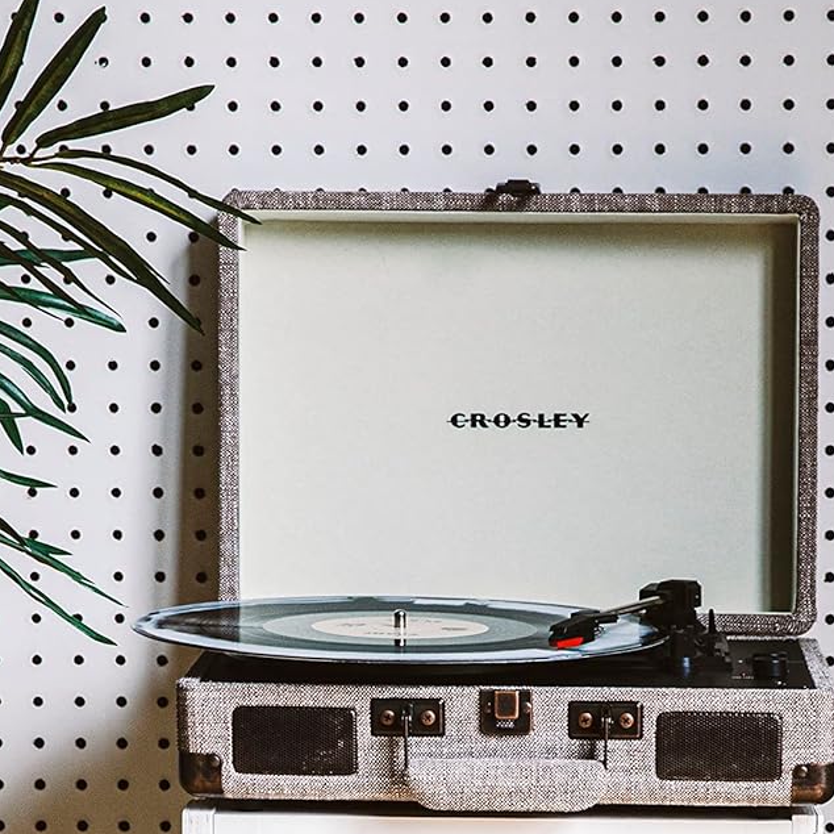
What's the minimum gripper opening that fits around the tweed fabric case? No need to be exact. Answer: About 0.3m.
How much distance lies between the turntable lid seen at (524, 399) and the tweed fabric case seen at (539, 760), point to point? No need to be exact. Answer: About 0.3m.
